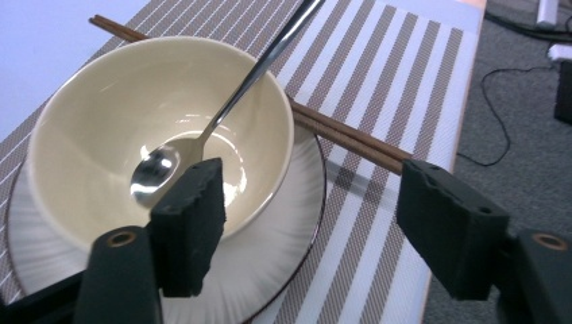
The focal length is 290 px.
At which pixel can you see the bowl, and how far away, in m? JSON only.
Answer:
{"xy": [101, 127], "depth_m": 0.178}

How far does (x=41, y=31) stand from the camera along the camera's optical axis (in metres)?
0.260

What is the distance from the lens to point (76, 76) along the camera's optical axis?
0.510 feet

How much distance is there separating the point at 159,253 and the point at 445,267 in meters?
0.071

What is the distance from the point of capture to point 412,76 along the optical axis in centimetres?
25.7

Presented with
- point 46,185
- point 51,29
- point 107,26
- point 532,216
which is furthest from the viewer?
point 532,216

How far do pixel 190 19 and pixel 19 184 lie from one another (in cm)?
19.2

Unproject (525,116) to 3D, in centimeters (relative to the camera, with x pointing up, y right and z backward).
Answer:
(16.0, 86.0, -104.0)

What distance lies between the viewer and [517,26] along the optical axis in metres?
1.244

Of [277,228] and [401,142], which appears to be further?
[401,142]

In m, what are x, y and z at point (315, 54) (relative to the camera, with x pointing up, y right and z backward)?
(0.096, 0.027, -0.262)

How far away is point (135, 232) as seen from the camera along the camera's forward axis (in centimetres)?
6.7

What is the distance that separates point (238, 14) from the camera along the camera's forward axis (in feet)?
0.919

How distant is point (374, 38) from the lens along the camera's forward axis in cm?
27.5

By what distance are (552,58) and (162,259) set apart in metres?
1.595

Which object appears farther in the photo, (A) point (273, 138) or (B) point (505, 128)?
(B) point (505, 128)

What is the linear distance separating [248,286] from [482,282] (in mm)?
124

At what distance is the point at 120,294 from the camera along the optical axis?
5.1 centimetres
